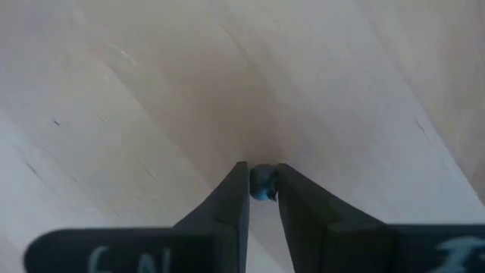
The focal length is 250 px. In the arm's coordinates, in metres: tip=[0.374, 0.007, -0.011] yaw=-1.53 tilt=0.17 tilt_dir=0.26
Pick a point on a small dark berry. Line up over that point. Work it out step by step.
Small dark berry: at (263, 182)
Where the gripper would land: (265, 177)
Gap right in the picture ≈ -0.001 m
Gap up in the picture ≈ 0.002 m
Picture right, in the arm's axes = (cos(yaw), sin(yaw)) = (cos(-1.53), sin(-1.53)) = (0.041, -0.999)
Picture up, in the arm's axes = (-sin(yaw), cos(yaw)) = (0.999, 0.041)
Move = gap right × picture right + gap up × picture up = -0.001 × (0.041, -0.999) + 0.002 × (0.999, 0.041) = (0.002, 0.001) m
Goal = tip + move = (0.374, 0.007) + (0.002, 0.001) = (0.376, 0.008) m
Length of the move = √(0.002² + 0.001²) = 0.002 m
Lined up to begin with (within 0.02 m)? 0.002 < 0.02, so yes
